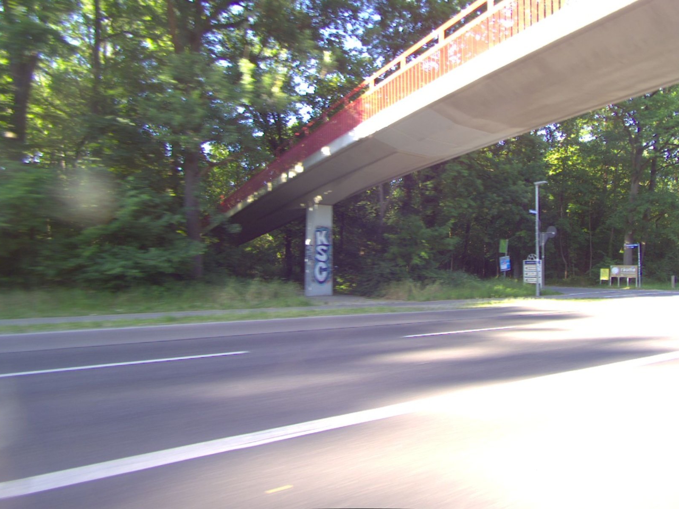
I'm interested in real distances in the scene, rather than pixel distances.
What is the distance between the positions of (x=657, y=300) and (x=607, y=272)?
1513cm

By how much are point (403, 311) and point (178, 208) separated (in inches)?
369

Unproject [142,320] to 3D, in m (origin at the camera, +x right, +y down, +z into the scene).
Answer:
(-4.10, 1.34, 8.99)

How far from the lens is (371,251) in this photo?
20.1 metres

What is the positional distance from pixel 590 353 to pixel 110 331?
818 cm

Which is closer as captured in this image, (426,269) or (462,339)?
(462,339)

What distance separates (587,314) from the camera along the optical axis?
1071 cm

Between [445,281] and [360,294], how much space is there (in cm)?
404

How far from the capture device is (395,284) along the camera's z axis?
60.7ft

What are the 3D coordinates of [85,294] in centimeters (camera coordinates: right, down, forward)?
(-793, 121, 1358)

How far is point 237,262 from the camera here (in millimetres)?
21094

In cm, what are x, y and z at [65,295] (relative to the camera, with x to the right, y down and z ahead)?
(-814, 116, 1295)

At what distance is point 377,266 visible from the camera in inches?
747

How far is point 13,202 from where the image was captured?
12.8 meters

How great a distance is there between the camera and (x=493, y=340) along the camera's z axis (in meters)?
7.28

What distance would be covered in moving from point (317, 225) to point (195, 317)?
10368 millimetres

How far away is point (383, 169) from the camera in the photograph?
1607cm

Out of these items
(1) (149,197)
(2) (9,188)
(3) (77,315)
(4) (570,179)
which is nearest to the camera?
(3) (77,315)

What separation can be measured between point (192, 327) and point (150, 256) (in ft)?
23.0

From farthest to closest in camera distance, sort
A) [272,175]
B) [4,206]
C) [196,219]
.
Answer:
1. [272,175]
2. [196,219]
3. [4,206]

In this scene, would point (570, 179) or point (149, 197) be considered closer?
point (149, 197)

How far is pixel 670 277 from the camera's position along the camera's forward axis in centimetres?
3209

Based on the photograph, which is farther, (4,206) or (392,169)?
(392,169)
